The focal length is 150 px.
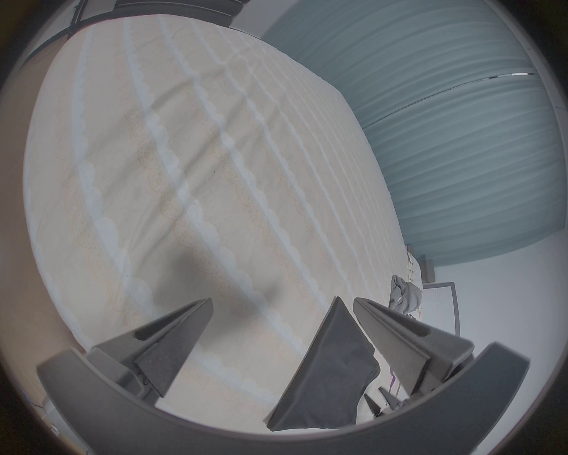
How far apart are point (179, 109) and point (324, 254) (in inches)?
11.36

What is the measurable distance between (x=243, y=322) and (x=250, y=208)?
12.2 centimetres

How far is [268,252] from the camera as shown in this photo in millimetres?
177

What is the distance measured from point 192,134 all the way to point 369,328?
0.23m

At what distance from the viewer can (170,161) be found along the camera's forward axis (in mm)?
118

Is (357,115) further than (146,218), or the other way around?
(357,115)

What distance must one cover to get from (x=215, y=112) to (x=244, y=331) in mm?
259

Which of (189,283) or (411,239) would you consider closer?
(189,283)

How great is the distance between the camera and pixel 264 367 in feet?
0.44

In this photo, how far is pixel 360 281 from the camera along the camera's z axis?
0.33 m

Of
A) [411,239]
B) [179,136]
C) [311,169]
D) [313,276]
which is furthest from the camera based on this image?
[411,239]

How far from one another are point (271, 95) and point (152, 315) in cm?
37.9

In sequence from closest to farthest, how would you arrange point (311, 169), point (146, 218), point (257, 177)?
point (146, 218), point (257, 177), point (311, 169)

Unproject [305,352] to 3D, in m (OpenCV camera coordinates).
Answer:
(0.031, 0.174, 0.178)

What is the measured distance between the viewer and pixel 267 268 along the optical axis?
0.17 m

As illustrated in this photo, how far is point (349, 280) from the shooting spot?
0.29 metres

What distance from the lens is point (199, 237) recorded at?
12.8 centimetres

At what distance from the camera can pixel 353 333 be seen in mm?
249

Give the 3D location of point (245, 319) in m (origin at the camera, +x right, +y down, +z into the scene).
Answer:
(-0.038, 0.093, 0.139)

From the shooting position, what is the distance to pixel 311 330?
0.638 ft

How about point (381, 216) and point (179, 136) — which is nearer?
point (179, 136)

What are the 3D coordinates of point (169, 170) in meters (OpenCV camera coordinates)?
(-0.105, -0.053, 0.117)

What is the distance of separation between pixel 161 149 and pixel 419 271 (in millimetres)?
1674
